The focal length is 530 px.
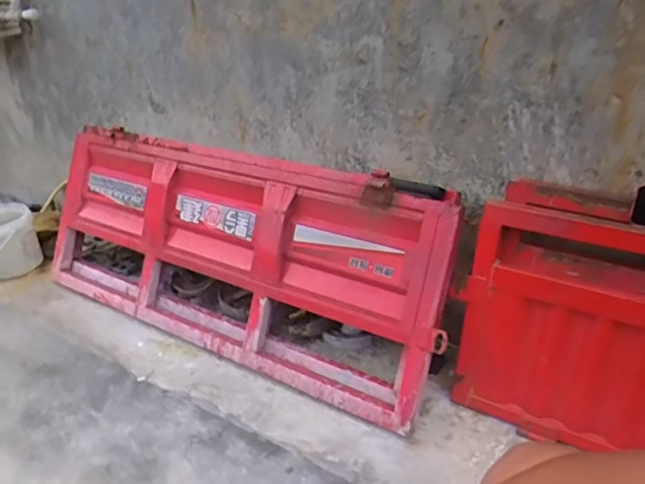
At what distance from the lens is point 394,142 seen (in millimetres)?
1221

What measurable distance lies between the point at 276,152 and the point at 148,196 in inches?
16.18

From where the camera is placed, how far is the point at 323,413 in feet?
3.841

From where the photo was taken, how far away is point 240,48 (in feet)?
4.361

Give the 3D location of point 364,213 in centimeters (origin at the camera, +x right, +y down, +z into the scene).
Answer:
(9.4, -6.3, 117.5)

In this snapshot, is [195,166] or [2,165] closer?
[195,166]

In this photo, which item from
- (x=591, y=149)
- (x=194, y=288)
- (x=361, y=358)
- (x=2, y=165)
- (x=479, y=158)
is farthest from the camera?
(x=2, y=165)

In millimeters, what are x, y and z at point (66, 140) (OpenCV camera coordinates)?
(-935, -369, 1925)

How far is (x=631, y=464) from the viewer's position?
343mm

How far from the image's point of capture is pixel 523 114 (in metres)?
1.050

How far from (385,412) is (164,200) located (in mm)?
834

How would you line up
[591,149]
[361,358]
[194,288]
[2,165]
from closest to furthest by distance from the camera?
[591,149], [361,358], [194,288], [2,165]

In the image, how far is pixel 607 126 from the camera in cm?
98.5

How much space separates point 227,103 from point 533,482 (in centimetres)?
124.5

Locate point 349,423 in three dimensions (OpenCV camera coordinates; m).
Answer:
(0.058, 0.392, 1.141)

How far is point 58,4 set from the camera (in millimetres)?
1577

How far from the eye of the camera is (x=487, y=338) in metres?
1.108

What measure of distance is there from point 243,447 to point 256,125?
795 mm

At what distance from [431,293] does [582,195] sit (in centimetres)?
34.7

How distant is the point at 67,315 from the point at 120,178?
1.430 ft

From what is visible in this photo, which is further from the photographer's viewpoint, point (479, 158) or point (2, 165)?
point (2, 165)

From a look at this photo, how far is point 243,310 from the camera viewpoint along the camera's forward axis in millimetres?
1487

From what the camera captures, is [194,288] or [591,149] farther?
[194,288]
